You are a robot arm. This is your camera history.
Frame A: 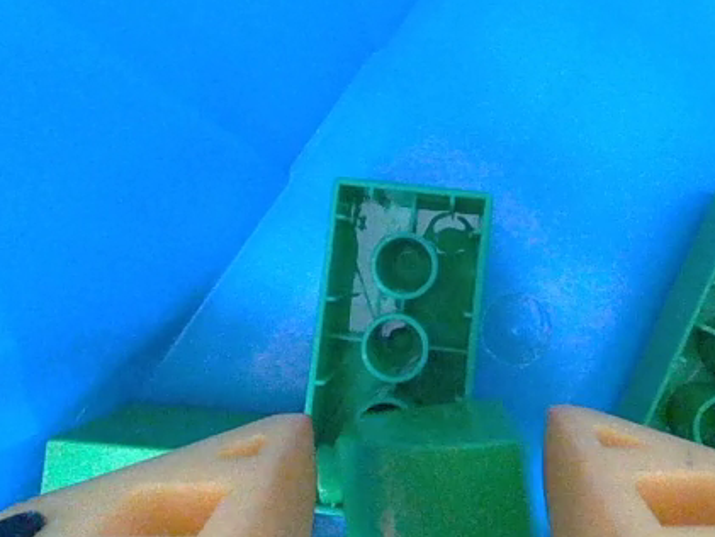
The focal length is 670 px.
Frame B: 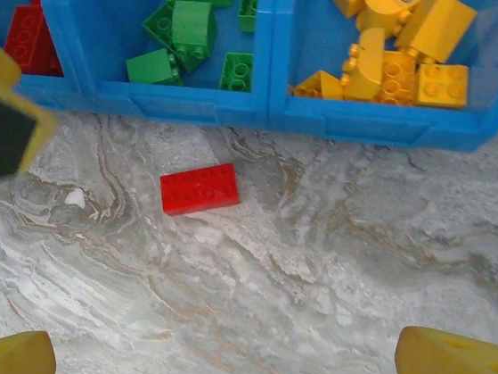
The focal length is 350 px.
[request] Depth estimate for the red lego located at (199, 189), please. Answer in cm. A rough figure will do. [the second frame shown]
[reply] 29 cm
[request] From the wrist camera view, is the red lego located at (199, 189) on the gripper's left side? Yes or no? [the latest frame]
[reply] yes
